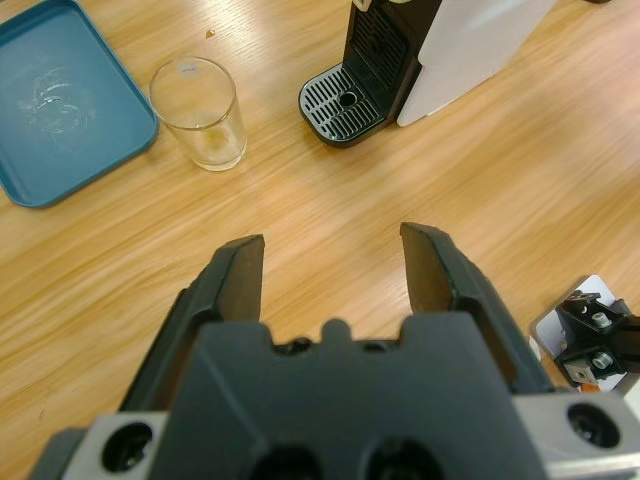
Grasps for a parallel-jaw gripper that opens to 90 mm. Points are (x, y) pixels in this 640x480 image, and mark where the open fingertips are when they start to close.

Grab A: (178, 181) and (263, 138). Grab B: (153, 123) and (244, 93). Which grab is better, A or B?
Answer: B

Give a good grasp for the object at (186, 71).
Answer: [[152, 124], [245, 90]]

